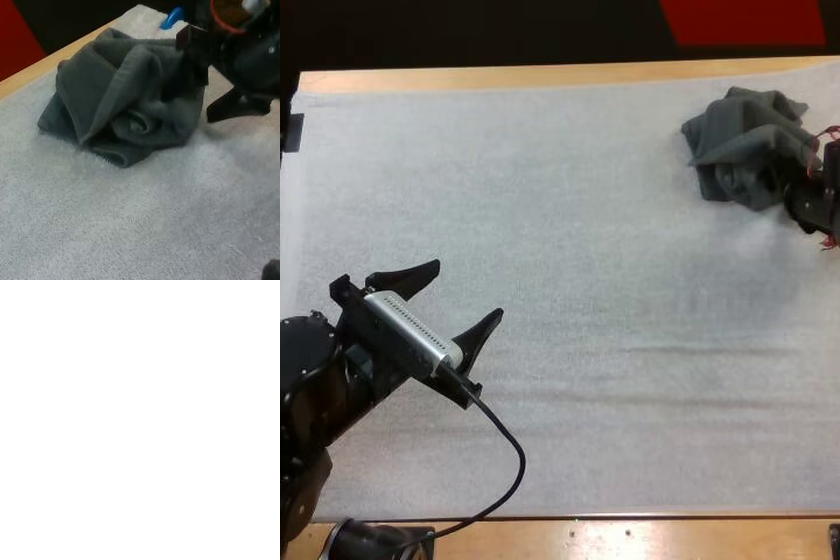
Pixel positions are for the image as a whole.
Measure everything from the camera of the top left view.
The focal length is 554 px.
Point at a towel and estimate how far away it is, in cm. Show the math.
Pixel: (125, 98)
Endpoints: (57, 70), (199, 121)
Size in the image = sqrt((199 - 57)**2 + (121 - 70)**2) = 151 px
Real size ~ 15.4 cm
Distance = focal length * real size / size in the image = 554 * 15.4 / 151 = 56.5 cm
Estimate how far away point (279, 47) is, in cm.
43.1
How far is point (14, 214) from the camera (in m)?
0.531
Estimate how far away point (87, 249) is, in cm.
48.7
